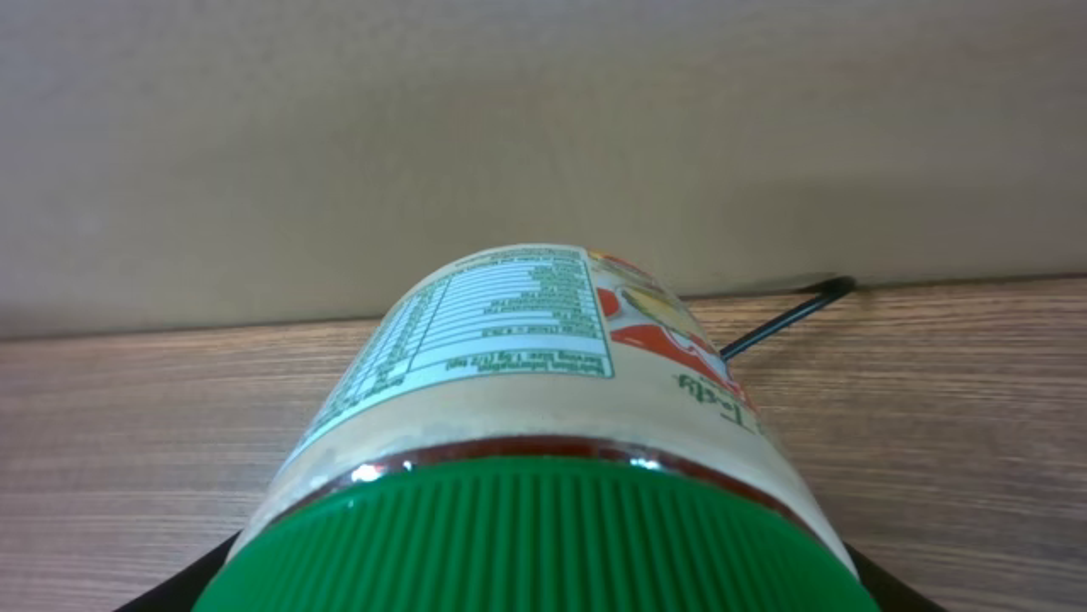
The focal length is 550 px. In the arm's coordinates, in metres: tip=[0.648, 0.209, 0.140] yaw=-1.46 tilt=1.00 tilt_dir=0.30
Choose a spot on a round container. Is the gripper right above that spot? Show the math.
Round container: at (537, 466)
Where the gripper would land: (536, 507)
Offset right in the image ~ 0.012 m
Offset up in the image ~ -0.003 m
Image right, in the arm's axes = (cos(yaw), sin(yaw)) = (cos(-1.46), sin(-1.46)) = (0.111, -0.994)
Image up, in the arm's axes = (-sin(yaw), cos(yaw)) = (0.994, 0.111)
Move = offset right * image right + offset up * image up = 0.012 * (0.111, -0.994) + (-0.003) * (0.994, 0.111) = (-0.002, -0.012) m
New position = tip + move = (0.648, 0.209) + (-0.002, -0.012) = (0.646, 0.197) m
Distance to move = sqrt((-0.002)**2 + (-0.012)**2) = 0.012 m
Lined up (within 0.02 m)? 0.012 < 0.02, so yes
